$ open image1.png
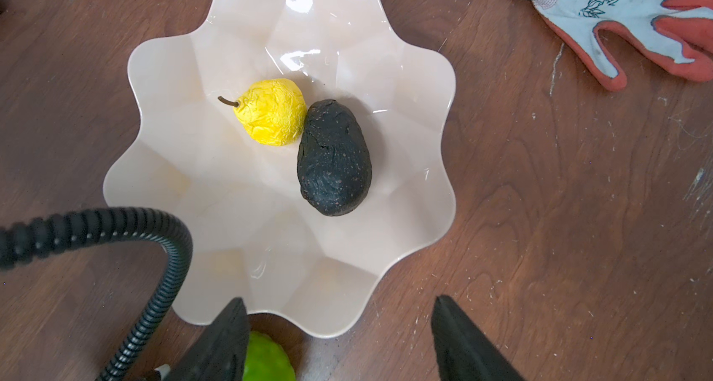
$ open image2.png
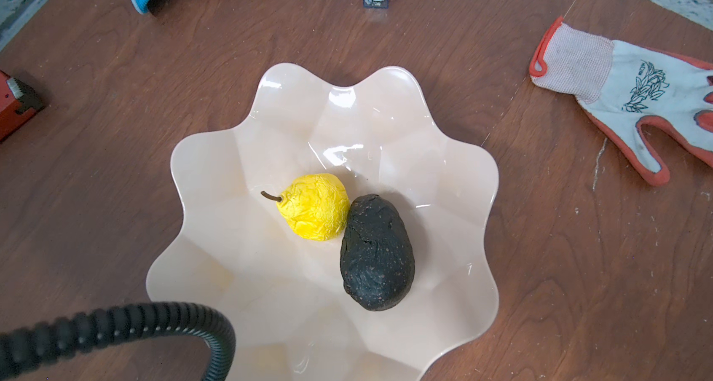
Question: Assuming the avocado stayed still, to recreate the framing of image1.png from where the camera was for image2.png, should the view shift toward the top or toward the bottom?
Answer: toward the bottom

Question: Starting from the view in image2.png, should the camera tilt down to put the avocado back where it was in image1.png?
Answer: yes

